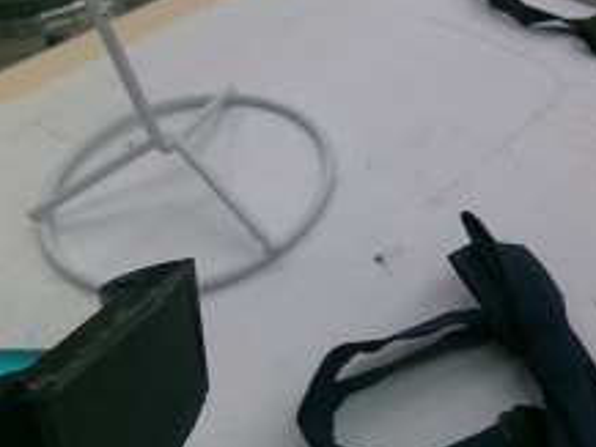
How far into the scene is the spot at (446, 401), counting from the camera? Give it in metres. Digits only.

0.199

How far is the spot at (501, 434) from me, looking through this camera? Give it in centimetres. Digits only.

17.8

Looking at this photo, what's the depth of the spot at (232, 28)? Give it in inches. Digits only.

15.8

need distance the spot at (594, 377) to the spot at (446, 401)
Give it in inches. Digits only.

2.0

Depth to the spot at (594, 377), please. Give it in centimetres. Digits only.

17.0

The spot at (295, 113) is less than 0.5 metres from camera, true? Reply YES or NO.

YES

